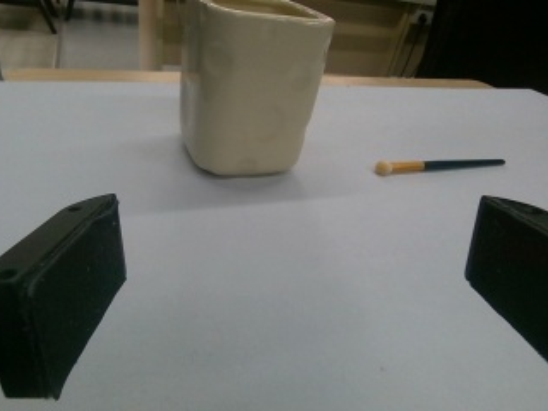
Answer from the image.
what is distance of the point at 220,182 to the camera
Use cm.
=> 26.2 centimeters
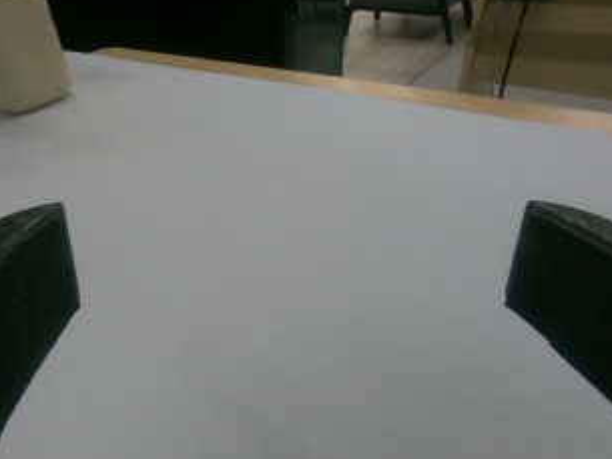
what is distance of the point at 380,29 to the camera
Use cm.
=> 373.6 centimeters
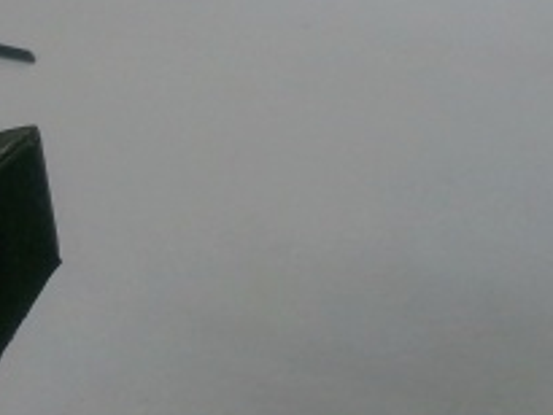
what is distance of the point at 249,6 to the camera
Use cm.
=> 33.2 centimeters
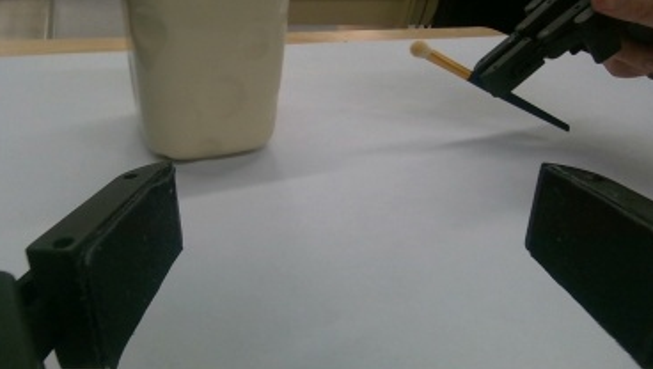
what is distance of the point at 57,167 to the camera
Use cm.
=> 21.6 centimeters
